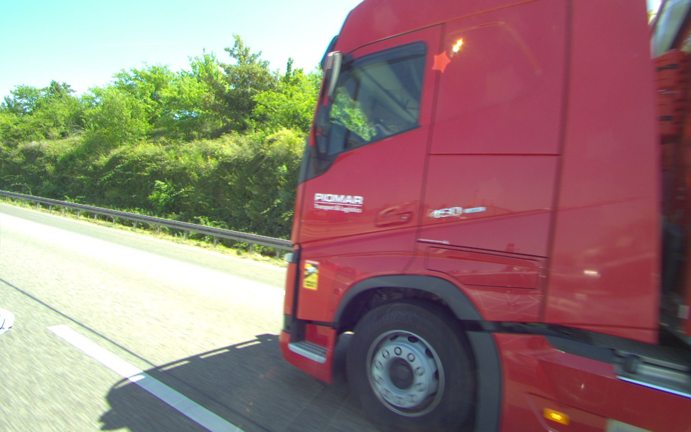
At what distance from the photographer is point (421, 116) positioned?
2.30 m

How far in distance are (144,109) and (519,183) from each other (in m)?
31.9

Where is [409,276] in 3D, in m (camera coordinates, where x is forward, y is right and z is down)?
(2.58, 0.46, 0.35)

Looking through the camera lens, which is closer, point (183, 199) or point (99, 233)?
point (99, 233)

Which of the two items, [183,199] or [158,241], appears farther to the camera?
[183,199]

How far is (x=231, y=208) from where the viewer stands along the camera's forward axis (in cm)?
1749

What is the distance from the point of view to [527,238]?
2190 millimetres

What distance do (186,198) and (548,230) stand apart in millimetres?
20089

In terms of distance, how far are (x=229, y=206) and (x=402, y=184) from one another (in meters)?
16.3

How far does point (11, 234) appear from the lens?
10.6 m

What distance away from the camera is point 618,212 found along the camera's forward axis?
196 cm

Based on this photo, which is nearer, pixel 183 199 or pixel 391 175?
pixel 391 175

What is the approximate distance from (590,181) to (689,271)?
0.62 metres

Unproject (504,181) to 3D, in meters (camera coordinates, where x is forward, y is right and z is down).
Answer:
(2.26, 1.00, -0.27)

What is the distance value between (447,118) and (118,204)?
25436 mm

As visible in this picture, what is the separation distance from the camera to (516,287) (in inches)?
86.5

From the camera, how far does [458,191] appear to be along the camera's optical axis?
7.95 ft

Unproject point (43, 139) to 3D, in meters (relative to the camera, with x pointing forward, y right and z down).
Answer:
(31.96, -27.35, -7.45)

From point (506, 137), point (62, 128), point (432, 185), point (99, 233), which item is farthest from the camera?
point (62, 128)

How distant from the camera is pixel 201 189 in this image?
62.5ft

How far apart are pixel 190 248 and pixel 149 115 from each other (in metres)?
21.2

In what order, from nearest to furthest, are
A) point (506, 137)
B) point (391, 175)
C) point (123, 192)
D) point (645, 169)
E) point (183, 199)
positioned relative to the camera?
point (645, 169) < point (506, 137) < point (391, 175) < point (183, 199) < point (123, 192)

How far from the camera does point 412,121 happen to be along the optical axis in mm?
2338
